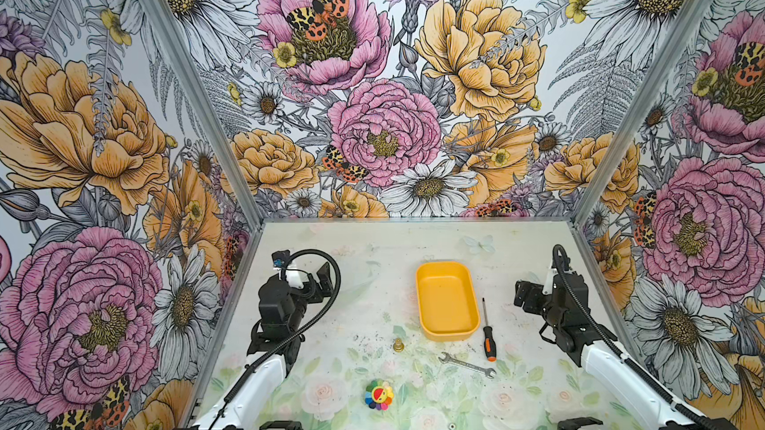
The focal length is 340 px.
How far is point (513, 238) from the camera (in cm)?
120.9
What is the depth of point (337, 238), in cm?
119.4
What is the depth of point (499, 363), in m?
0.899
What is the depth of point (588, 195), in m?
1.172
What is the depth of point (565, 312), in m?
0.654
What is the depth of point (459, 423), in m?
0.807
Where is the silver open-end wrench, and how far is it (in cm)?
(447, 358), 90.8 cm
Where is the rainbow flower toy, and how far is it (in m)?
(380, 393), 0.831 m
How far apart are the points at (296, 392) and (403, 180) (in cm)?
71.5
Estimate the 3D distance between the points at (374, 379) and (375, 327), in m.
0.147
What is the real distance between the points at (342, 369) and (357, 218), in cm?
58.7
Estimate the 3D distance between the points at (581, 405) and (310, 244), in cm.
92.7
